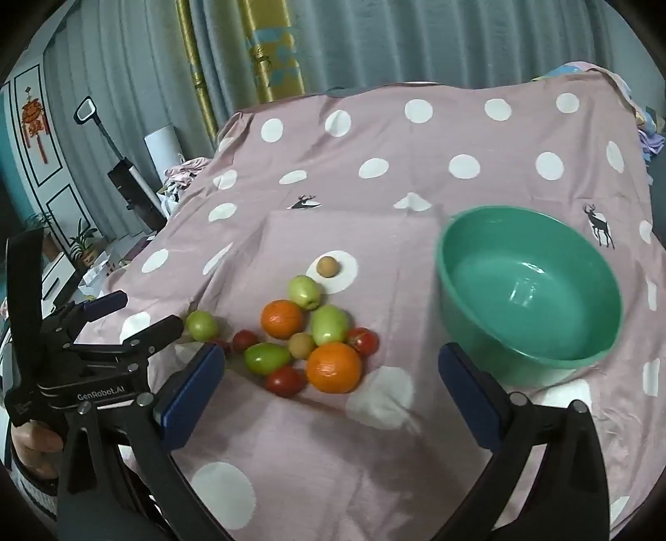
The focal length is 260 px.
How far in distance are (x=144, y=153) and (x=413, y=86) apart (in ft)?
5.009

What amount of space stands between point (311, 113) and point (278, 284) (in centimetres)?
47.8

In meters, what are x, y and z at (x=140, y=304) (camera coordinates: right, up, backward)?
(-0.333, -0.055, -0.345)

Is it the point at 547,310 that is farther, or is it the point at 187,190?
the point at 187,190

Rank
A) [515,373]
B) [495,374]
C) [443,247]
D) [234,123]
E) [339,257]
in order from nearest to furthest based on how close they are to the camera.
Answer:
[515,373] < [495,374] < [443,247] < [339,257] < [234,123]

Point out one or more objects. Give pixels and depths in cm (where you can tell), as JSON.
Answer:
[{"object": "empty green bowl", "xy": [528, 287], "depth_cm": 24.1}, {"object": "floor cleaner", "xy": [125, 166]}, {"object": "white roll", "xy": [164, 145], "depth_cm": 91.5}, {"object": "small brown fruit", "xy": [326, 266], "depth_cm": 31.3}]

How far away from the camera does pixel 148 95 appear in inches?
33.78

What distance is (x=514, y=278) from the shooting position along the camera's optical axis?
25.3 cm

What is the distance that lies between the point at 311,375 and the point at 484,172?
19.49 inches

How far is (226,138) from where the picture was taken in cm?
63.1

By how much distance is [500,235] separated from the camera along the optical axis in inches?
10.11

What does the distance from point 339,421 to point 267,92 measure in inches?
43.58

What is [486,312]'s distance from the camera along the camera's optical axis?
0.236m

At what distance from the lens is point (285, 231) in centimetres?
39.1

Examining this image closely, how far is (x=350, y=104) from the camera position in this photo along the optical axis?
1.752ft

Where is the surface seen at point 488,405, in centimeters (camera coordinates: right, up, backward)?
(5.0, -4.3, -6.3)

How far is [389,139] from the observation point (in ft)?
1.724

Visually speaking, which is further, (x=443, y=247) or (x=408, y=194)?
(x=408, y=194)
